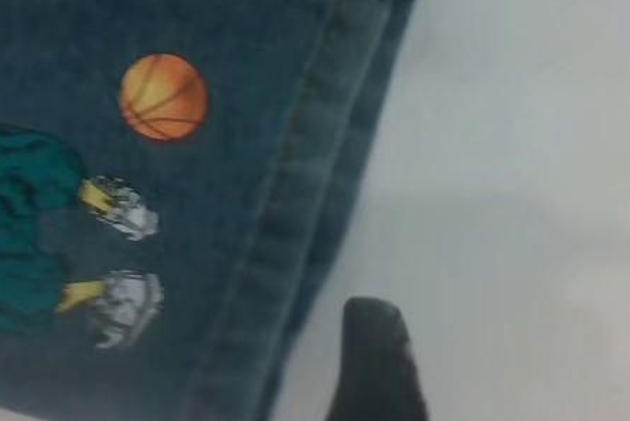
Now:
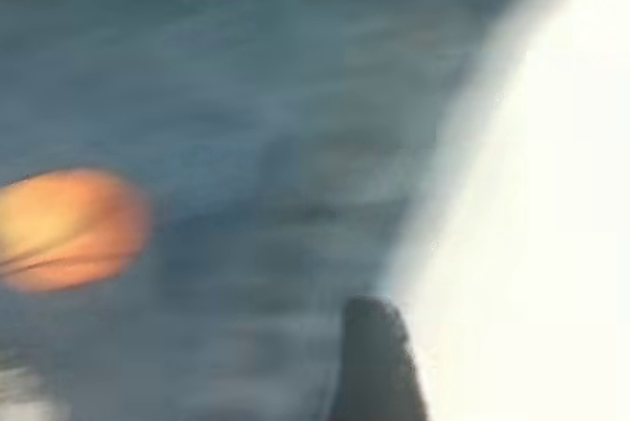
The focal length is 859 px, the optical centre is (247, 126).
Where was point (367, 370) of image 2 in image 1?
on the gripper
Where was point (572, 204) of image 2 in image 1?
[458, 136]
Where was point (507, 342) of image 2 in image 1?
[430, 234]
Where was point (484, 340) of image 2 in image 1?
[415, 233]
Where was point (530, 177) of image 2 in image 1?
[428, 119]
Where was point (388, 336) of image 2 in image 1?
on the gripper
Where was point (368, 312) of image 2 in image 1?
on the gripper
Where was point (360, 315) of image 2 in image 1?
on the gripper
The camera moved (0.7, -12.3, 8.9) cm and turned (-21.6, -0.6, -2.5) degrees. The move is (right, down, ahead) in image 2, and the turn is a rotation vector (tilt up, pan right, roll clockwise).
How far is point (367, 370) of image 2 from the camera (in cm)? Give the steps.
Same point in image 1: it moves with the camera, so can't triangulate
Estimated depth ~ 10.3 cm
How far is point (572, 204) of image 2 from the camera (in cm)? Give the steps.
Same point in image 1: (458, 136)
Lens distortion: small
Without the rotation = (458, 136) rotated by (21.6, 0.6, 2.5) degrees = (489, -192)
Shift in y = -192 - 204 = -396 px
Pixels from centre = -192 - 126 = -318 px
Depth = (focal length * move down - pixels from centre * move ahead) / shift = (859 * (-12.3) - (-318) * 8.9) / (-396) = (-10565.7 - (-2830.2)) / (-396) = -7735.5 / (-396) = 19.5 cm
